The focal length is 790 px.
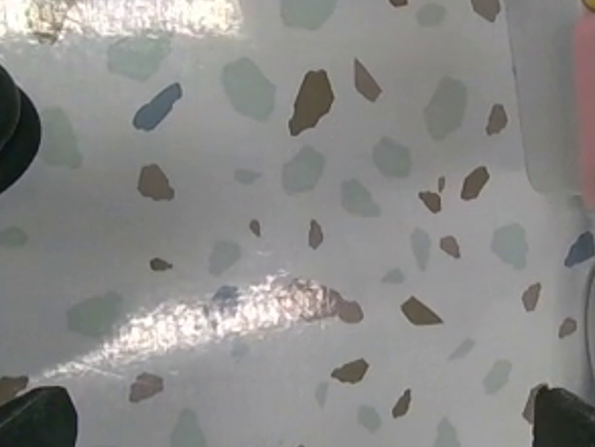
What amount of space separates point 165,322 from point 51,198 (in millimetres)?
45

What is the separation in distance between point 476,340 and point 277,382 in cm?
7.8

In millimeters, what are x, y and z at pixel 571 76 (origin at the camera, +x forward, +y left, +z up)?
(243, -85, 45)

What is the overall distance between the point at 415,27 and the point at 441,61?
0.048ft

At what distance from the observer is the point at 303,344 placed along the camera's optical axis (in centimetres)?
24.0

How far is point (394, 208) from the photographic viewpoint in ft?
0.823

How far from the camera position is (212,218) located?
0.727 feet

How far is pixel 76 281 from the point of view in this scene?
0.674 ft

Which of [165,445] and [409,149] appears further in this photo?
[409,149]

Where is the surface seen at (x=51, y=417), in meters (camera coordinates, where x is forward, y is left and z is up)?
(0.137, 0.042, -0.033)

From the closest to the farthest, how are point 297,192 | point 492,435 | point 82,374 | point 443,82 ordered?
point 82,374 → point 297,192 → point 443,82 → point 492,435

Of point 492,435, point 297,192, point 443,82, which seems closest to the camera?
point 297,192

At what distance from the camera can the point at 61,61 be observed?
0.653 ft

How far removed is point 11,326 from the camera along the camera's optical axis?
0.199 m

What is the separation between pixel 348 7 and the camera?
235 mm

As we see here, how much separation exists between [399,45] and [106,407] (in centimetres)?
13.6

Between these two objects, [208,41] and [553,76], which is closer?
[208,41]

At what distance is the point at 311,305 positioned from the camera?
24.0cm

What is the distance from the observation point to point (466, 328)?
10.63 inches

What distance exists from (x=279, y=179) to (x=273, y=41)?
0.038 m

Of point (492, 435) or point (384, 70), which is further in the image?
point (492, 435)

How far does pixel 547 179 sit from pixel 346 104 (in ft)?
0.270

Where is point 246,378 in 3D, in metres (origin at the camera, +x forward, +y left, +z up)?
(0.232, 0.015, -0.046)
